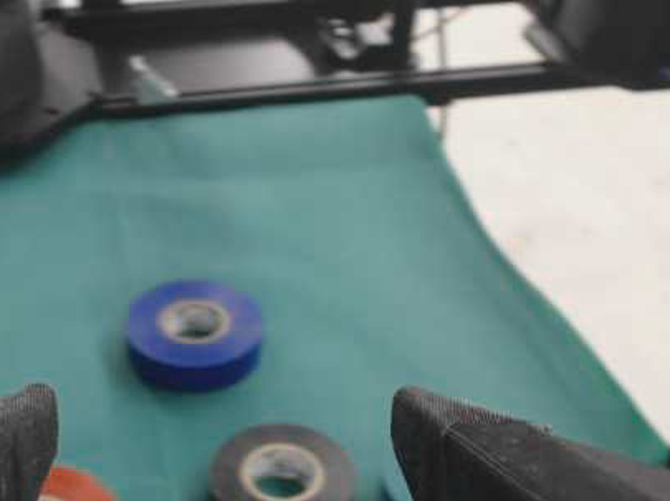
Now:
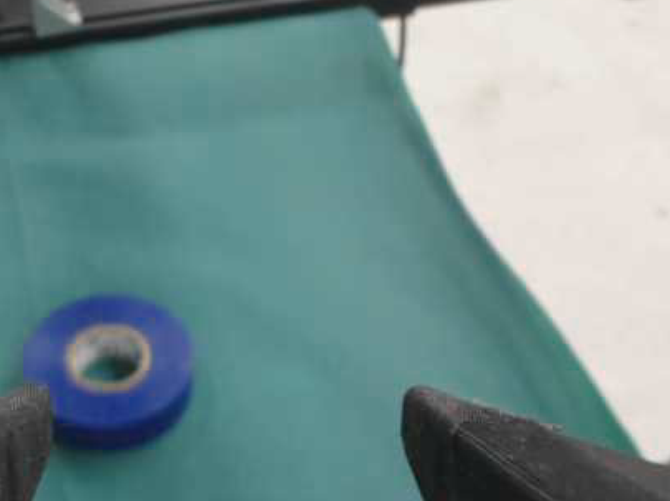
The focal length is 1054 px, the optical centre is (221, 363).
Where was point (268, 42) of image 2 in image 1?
[330, 118]
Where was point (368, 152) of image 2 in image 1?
[411, 197]
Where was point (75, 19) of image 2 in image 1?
[171, 93]
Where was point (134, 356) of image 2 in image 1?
[215, 322]
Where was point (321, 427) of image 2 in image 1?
[368, 382]
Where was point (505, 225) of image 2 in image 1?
hidden
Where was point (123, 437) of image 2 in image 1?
[205, 377]
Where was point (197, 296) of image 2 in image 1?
[267, 290]
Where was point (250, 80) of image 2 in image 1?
[314, 144]
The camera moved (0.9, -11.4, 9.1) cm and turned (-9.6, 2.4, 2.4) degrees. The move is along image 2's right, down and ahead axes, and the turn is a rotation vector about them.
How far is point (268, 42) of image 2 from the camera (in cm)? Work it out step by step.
Same point in image 1: (330, 118)
Lens distortion: small
Corrected for the turn = (330, 118) rotated by (9.6, -2.4, -2.4) degrees = (276, -80)
Parallax in y = -80 − 42 = -122 px
Pixels from centre = -80 − 363 = -443 px
Depth = (focal length × move down − pixels from centre × move ahead) ÷ parallax = (1054 × (-11.4) − (-443) × 9.1) ÷ (-122) = (-12015.6 − (-4031.3)) ÷ (-122) = -7984.3 ÷ (-122) = 65.4 cm
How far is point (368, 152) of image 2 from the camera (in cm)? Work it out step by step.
Same point in image 1: (411, 197)
Lens distortion: small
Corrected for the turn = (411, 197) rotated by (9.6, -2.4, -2.4) degrees = (362, 4)
Parallax in y = 4 − 152 = -148 px
Pixels from centre = 4 − 363 = -359 px
Depth = (focal length × move down − pixels from centre × move ahead) ÷ parallax = (1054 × (-11.4) − (-359) × 9.1) ÷ (-148) = (-12015.6 − (-3266.9)) ÷ (-148) = -8748.7 ÷ (-148) = 59.1 cm
